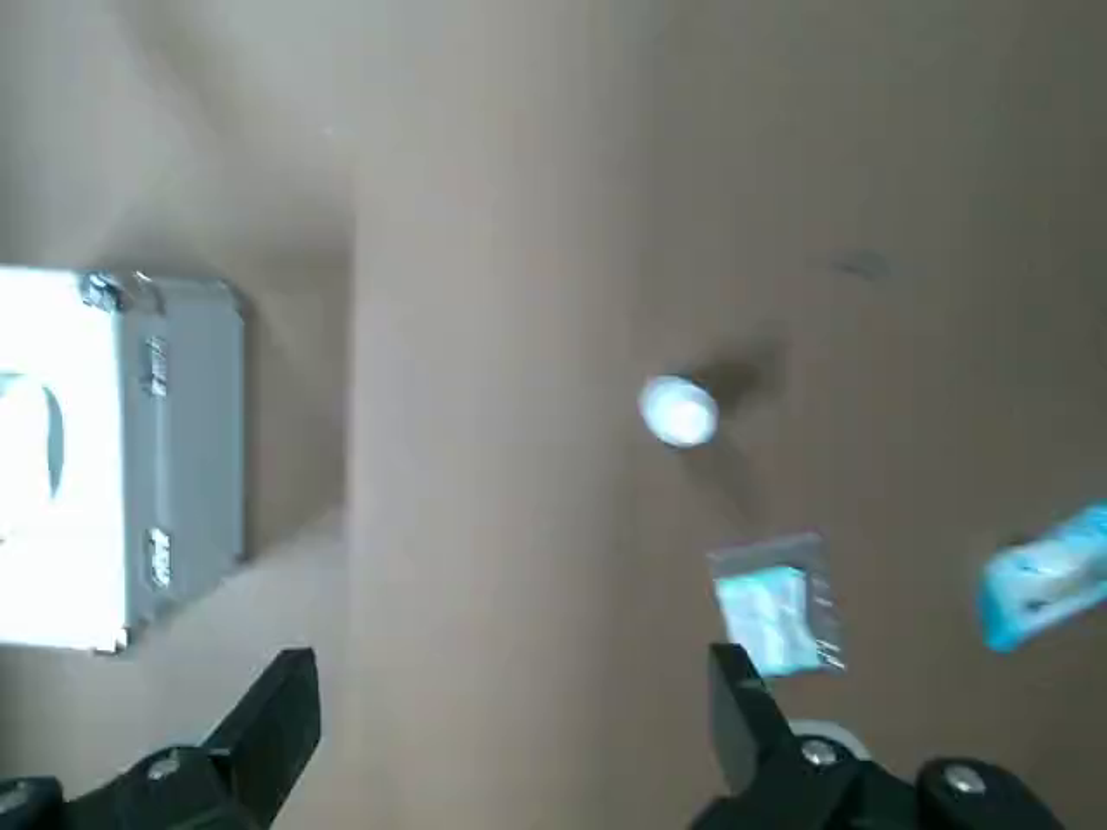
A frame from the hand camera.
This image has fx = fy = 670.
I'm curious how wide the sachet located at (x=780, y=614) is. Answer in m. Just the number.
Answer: 0.095
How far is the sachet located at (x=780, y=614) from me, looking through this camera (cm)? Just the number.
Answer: 55.9
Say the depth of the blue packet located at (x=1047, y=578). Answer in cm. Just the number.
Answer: 53.7
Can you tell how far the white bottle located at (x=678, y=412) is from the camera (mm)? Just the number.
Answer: 456
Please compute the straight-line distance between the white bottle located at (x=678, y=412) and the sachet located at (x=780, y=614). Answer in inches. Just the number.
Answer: 8.8
